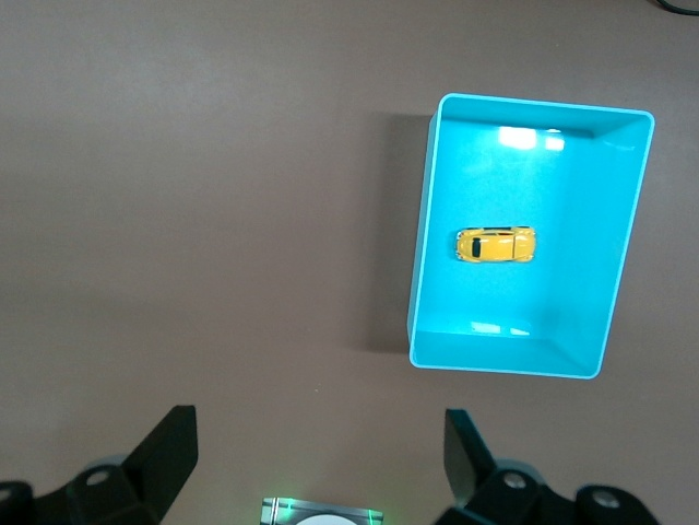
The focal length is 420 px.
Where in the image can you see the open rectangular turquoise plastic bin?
(424, 263)

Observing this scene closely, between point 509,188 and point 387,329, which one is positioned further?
point 387,329

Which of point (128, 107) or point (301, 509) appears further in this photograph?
point (301, 509)

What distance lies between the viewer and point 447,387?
0.633 m

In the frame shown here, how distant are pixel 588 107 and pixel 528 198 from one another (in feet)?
0.491

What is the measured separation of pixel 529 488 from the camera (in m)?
0.101

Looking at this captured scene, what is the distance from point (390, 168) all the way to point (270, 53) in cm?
21.4

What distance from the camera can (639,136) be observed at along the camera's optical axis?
0.453m

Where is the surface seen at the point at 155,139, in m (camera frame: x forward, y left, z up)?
(0.560, 0.262, 0.166)

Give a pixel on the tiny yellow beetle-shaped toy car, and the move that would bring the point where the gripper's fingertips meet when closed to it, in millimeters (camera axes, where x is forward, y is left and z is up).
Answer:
[496, 244], offset (392, -201, 86)

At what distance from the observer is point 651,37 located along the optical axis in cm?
53.5

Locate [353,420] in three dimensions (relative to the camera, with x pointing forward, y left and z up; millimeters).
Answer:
(645, -2, -239)

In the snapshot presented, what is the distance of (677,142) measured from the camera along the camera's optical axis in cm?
56.1

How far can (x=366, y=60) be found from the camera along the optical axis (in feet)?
1.772

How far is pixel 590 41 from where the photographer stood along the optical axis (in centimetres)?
53.5

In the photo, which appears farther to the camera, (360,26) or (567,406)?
(567,406)

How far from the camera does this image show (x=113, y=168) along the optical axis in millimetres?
567

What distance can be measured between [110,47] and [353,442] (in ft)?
2.116

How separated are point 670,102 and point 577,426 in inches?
18.79
